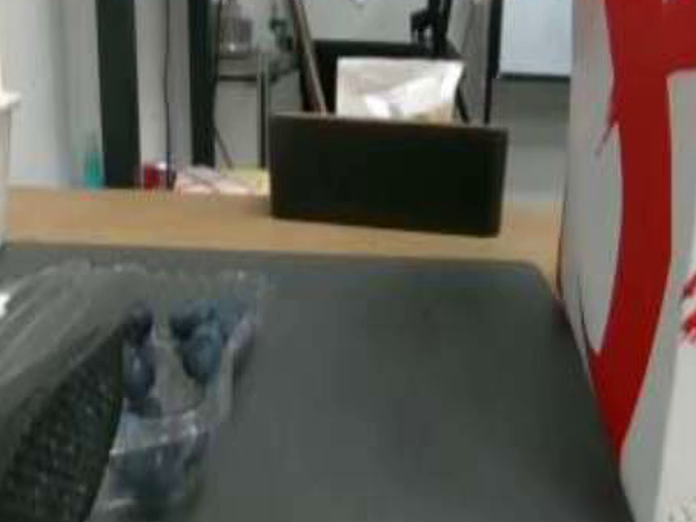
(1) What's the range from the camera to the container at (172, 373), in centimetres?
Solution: Approx. 37.1 cm.
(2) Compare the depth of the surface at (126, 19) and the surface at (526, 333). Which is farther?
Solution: The surface at (126, 19).
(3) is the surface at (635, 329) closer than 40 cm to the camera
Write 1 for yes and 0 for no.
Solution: 1
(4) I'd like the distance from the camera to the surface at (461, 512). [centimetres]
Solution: Approx. 28.8 cm.
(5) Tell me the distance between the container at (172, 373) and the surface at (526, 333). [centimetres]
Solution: Approx. 22.4 cm.
